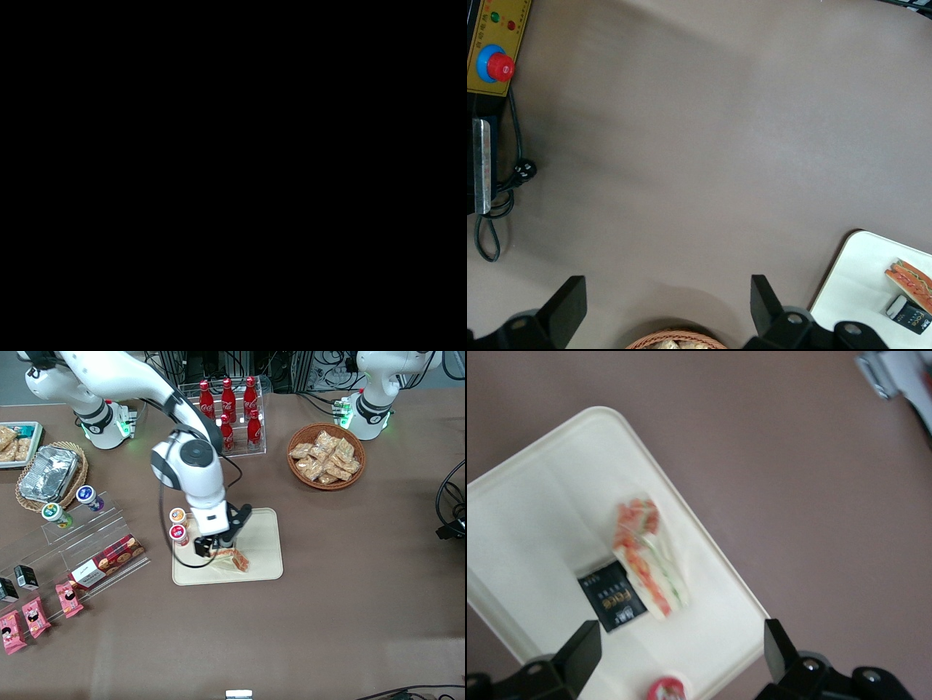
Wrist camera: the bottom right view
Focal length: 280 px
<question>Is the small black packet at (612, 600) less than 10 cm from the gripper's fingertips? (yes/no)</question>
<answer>no</answer>
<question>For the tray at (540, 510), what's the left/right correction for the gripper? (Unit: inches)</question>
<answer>left by 7.4 in</answer>
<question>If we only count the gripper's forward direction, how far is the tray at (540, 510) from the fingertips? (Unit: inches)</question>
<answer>about 7.3 in</answer>
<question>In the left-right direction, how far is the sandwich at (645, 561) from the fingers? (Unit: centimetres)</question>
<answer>left by 6.0 cm</answer>
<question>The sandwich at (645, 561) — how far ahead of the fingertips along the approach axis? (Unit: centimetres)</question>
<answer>about 18.1 cm</answer>
